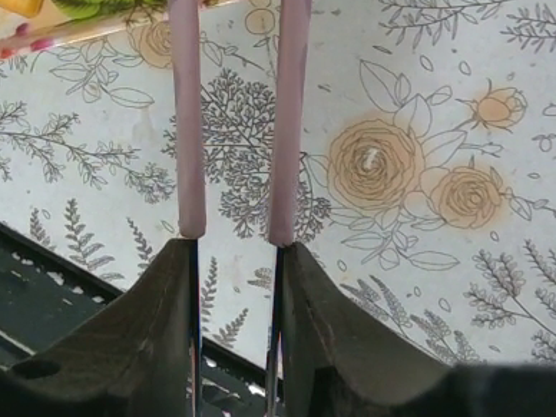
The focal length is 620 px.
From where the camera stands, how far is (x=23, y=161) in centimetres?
28.4

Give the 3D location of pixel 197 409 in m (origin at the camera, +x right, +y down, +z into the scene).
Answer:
(-0.039, 0.096, 0.300)

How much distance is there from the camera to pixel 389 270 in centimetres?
27.7

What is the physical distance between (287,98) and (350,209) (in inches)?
5.78

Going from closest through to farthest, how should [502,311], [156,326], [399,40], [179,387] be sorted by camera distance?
[156,326] < [179,387] < [399,40] < [502,311]

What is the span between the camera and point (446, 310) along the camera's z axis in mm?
279

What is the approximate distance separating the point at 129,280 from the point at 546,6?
8.46 inches

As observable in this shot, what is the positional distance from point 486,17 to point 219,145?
12.2cm

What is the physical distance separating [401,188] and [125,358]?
0.675 feet

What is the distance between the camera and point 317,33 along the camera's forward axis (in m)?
0.259

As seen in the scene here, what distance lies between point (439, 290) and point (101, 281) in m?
0.157

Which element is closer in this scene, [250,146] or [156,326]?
[156,326]

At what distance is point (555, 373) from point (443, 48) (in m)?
0.238

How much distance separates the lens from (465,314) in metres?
0.278

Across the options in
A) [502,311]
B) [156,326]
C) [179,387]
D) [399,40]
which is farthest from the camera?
[502,311]

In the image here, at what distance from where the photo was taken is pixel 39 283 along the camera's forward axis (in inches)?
11.66

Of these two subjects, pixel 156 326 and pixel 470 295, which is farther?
pixel 470 295

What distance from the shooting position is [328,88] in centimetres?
26.3

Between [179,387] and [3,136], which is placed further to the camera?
[3,136]

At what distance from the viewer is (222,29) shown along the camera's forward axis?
262 millimetres

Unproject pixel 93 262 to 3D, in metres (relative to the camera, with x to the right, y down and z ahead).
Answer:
(-0.088, 0.026, 0.291)

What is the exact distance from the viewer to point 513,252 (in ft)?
0.887

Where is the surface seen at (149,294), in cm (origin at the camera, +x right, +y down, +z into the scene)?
(-2.2, 1.5, 10.6)
